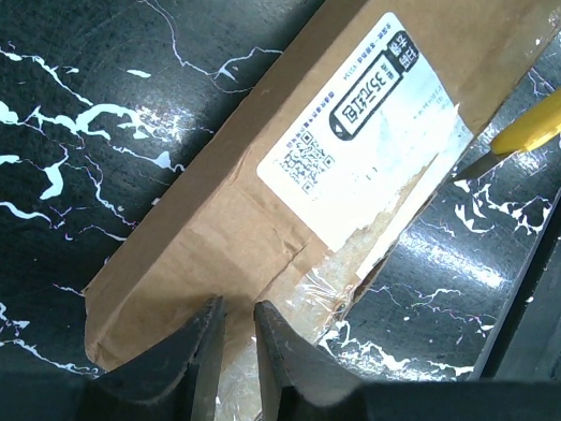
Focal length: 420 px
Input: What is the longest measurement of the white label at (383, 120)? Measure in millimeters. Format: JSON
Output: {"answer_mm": 75}
